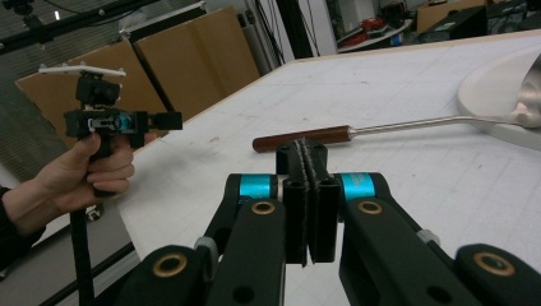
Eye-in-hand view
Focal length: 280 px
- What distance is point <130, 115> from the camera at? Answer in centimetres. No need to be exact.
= 30
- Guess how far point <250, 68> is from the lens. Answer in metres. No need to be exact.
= 2.20
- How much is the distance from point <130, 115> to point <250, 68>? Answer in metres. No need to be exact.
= 2.00
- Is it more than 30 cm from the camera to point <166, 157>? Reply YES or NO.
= YES
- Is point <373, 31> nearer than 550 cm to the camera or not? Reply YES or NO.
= YES
